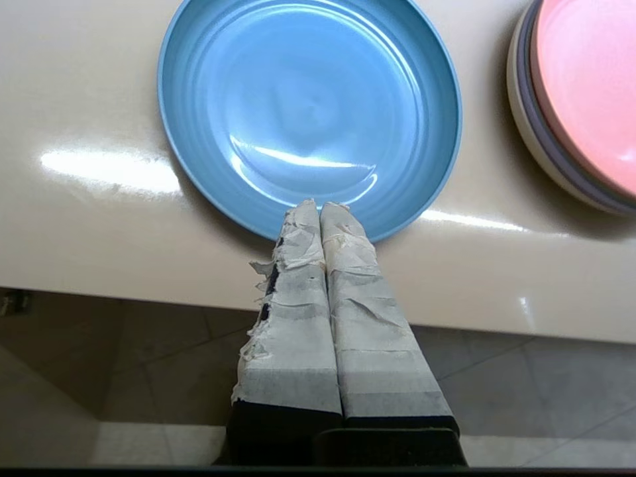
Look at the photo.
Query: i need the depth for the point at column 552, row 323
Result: 33.4 centimeters.
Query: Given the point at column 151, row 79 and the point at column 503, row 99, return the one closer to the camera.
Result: The point at column 151, row 79.
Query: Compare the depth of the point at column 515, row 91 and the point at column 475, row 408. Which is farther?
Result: The point at column 475, row 408.
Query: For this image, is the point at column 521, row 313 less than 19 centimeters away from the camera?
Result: No.
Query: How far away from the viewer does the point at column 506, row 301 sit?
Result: 32.3 centimeters.
